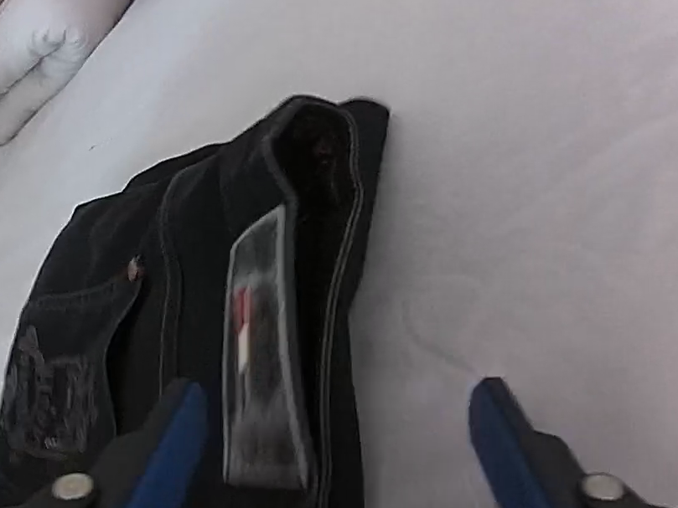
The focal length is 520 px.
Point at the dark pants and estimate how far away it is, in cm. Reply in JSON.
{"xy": [208, 342], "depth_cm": 20.0}
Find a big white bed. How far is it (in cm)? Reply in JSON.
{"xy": [669, 91], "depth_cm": 15.9}
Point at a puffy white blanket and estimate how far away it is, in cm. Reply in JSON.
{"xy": [7, 49], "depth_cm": 87.6}
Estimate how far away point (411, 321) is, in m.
0.182
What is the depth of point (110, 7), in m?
0.928
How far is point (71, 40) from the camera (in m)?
0.875
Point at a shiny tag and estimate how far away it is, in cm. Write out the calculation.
Pixel: (262, 351)
Edges: (261, 215), (267, 490)
Size in pixels = √((267 − 261)² + (490 − 215)²) = 275 px
Physical size ≈ 9.2 cm
Depth = focal length × physical size / size in pixels = 520 × 9.2 / 275 = 17.4 cm
